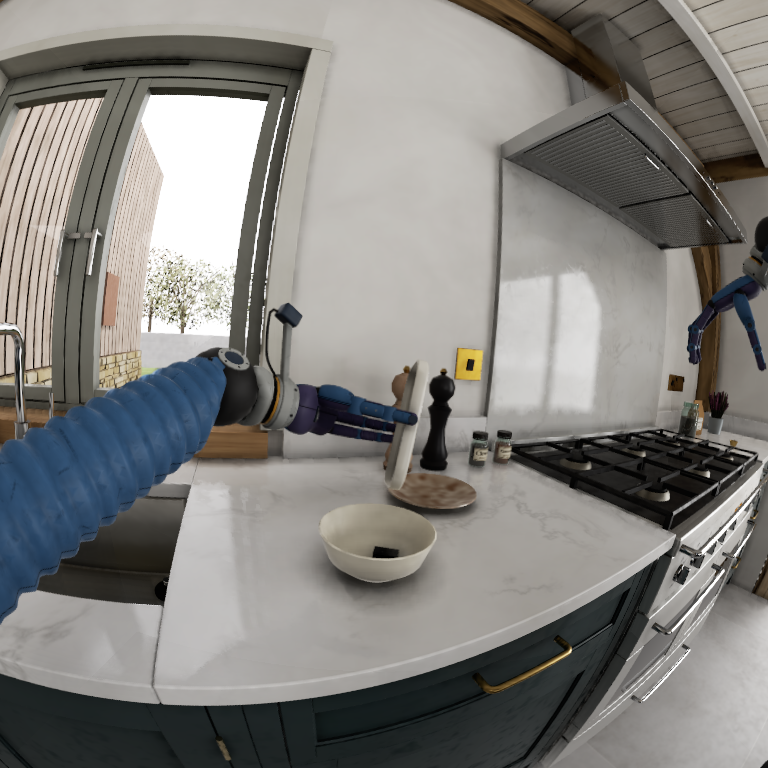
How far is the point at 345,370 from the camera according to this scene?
0.864 metres

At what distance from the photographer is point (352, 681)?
247 millimetres

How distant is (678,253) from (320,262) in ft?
6.322

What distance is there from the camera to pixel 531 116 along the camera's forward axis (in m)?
0.984

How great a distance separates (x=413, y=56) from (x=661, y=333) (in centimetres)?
156.3

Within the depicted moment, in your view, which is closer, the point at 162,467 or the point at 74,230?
the point at 162,467

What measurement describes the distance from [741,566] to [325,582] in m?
2.595

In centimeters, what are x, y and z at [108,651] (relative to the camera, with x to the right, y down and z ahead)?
(-24.4, 23.7, 19.6)

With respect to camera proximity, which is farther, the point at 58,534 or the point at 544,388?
the point at 544,388

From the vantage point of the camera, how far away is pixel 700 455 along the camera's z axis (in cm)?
103.8

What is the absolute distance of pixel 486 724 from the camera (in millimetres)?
399

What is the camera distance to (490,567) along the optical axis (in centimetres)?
43.3

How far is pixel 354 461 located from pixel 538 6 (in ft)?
6.288

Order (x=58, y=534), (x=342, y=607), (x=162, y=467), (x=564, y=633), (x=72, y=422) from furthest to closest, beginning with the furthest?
(x=564, y=633)
(x=342, y=607)
(x=162, y=467)
(x=72, y=422)
(x=58, y=534)

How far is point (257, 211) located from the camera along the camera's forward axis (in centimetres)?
82.5

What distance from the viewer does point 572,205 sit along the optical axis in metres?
1.064

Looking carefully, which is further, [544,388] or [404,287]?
[544,388]

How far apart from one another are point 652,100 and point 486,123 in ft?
2.872

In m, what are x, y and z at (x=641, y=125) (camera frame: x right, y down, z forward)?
(0.647, -0.650, 0.593)

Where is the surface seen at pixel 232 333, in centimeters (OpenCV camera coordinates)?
(-37.5, -12.5, 84.8)

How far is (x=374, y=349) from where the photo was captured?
884mm

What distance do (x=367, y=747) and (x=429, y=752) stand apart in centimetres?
17.1

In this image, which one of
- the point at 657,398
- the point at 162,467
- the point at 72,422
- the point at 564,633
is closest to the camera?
the point at 72,422
